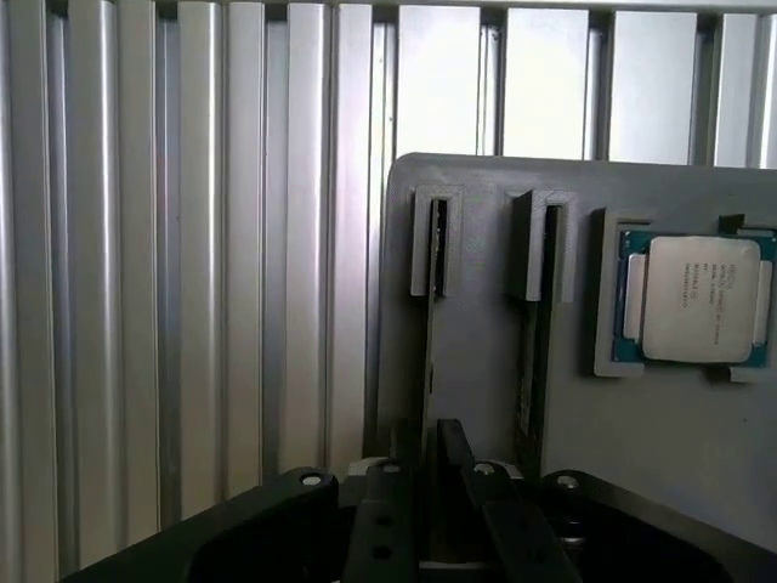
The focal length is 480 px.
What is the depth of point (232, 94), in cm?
18.1
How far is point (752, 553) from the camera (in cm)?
7.5
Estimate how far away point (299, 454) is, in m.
0.19
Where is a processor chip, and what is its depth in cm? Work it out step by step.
Location: (702, 278)
Edge pixels: (696, 361), (705, 237)
Apparent size = √((705 − 696)² + (361 − 237)²) = 124 px
Actual size ≈ 4.2 cm
Distance from the camera = focal length × actual size / apparent size = 480 × 4.2 / 124 = 16.3 cm
